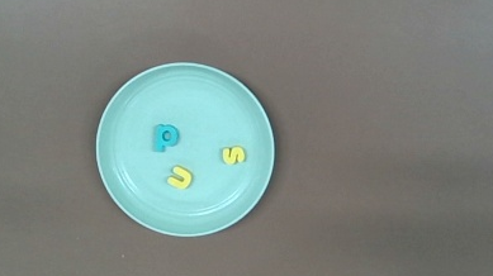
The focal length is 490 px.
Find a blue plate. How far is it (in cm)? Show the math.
Location: (184, 139)
Opposite edges: (96, 150), (274, 150)
Span in pixels = 274 - 96 = 178 px
Real span: about 19.8 cm
Depth = focal length * real span / span in pixels = 490 * 19.8 / 178 = 54.5 cm
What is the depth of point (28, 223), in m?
0.595
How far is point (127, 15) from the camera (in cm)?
54.9
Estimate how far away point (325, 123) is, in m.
0.559
